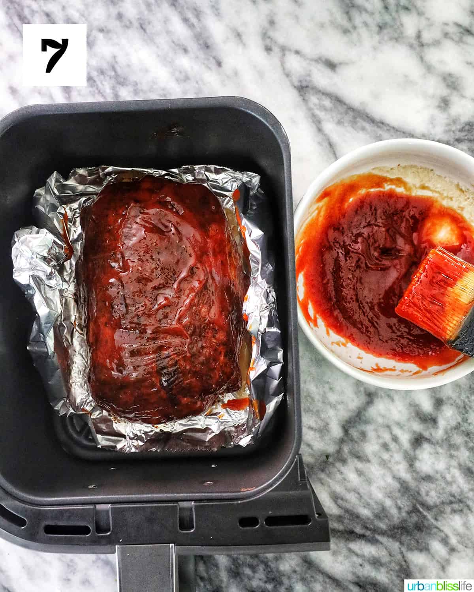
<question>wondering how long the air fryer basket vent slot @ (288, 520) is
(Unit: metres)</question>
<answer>0.034</answer>
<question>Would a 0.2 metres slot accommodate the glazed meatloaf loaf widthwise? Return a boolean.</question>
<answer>True</answer>
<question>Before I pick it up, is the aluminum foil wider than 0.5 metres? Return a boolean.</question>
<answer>False</answer>
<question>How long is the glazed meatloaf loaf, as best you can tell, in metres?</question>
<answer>0.187</answer>
